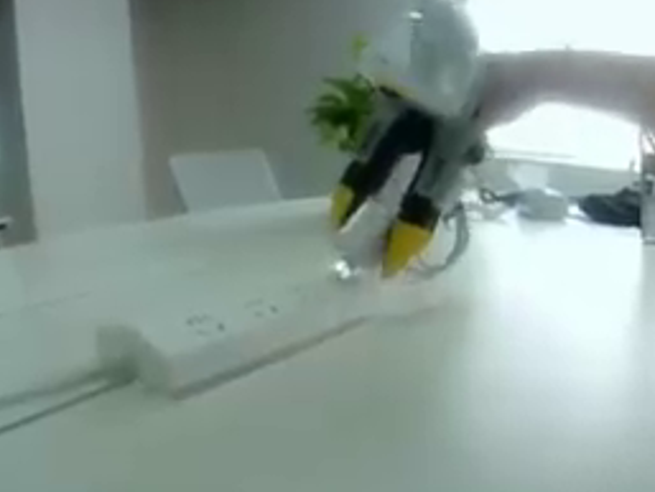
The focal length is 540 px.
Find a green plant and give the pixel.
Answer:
[347,110]

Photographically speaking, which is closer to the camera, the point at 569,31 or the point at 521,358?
the point at 521,358

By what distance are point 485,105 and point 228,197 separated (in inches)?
51.61

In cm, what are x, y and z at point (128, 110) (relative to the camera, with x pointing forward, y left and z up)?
(294.1, 111.2, 82.0)

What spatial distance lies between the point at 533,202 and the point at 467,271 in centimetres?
67.1

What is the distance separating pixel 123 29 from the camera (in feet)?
9.492

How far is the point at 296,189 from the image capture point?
299.5cm

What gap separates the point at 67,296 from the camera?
506 millimetres

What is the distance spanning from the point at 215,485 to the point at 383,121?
1.049 ft

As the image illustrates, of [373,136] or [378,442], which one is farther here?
[373,136]

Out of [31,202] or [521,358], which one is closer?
[521,358]

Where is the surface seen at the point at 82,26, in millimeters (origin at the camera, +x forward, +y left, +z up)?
(2719, 1312, 1327)

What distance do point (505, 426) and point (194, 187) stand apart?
143.6cm

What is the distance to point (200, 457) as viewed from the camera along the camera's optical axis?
0.698 feet

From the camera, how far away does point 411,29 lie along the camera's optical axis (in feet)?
1.121

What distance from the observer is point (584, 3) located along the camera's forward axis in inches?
77.43

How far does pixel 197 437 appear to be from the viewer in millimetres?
230

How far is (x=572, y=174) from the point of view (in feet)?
5.699
